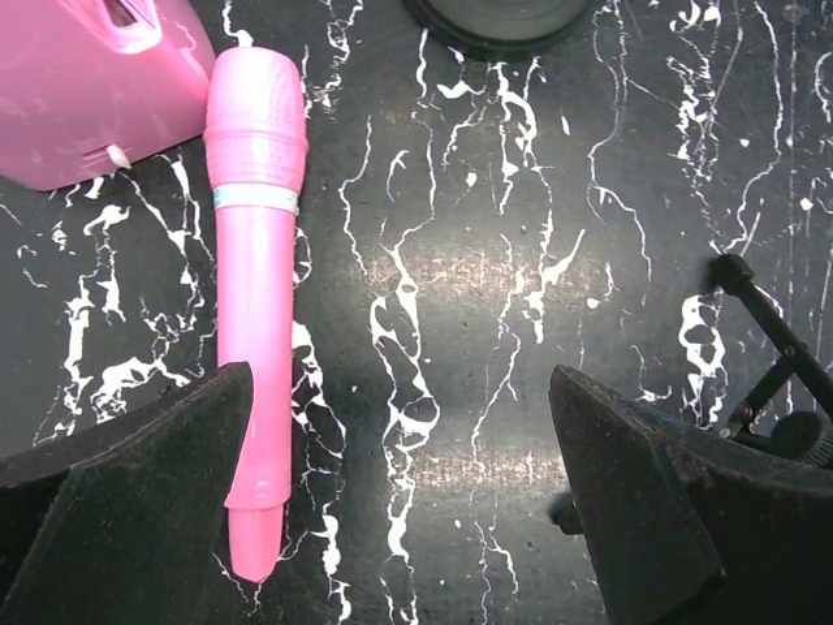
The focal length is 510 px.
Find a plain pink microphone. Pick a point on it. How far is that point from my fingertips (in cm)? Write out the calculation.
Where the fingertips would meet: pixel (400, 379), depth ≈ 14.9 cm
Plain pink microphone: pixel (255, 126), depth ≈ 21.5 cm
Ahead = object depth − fingertip depth = 21.5 − 14.9 = 6.6 cm
Right of the fingertips ≈ -6.2 cm
Down from the fingertips ≈ -9.8 cm
Total distance = √(ahead² + right² + down²) = √(6.6² + (-6.2)² + (-9.8)²) = 13.3 cm
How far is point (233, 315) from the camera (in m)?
0.220
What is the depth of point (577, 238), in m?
0.268
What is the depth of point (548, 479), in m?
0.262
